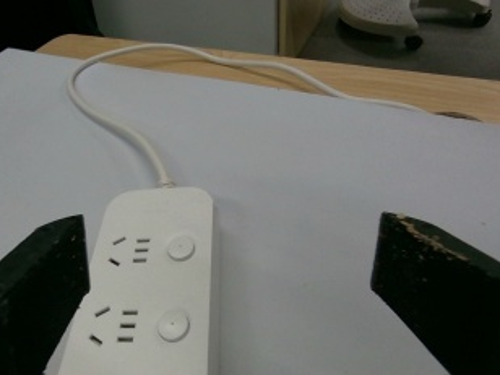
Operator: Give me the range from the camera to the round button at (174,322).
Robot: Somewhere near 157 millimeters.
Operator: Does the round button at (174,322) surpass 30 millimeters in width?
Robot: Nope
